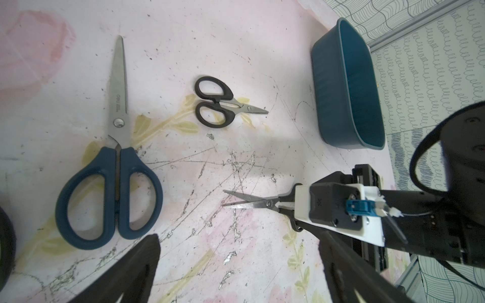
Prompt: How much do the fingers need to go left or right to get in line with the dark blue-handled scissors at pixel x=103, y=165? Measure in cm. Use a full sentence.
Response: The left-right offset of the dark blue-handled scissors at pixel x=103, y=165 with respect to the end effector is 10.5 centimetres left.

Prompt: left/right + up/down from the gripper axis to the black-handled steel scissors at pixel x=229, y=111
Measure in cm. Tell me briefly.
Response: Shift 1.2 centimetres left and 2.8 centimetres up.

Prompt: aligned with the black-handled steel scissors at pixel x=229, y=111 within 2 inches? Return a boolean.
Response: true

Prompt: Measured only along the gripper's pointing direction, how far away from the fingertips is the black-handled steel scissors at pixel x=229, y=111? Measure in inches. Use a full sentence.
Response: In the pointing direction, the distance still to close between the jaws and the black-handled steel scissors at pixel x=229, y=111 is 5.9 inches.

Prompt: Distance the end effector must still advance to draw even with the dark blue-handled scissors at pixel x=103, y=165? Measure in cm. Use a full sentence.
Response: The remaining forward travel before the fingers are even with the dark blue-handled scissors at pixel x=103, y=165 is 4.9 centimetres.

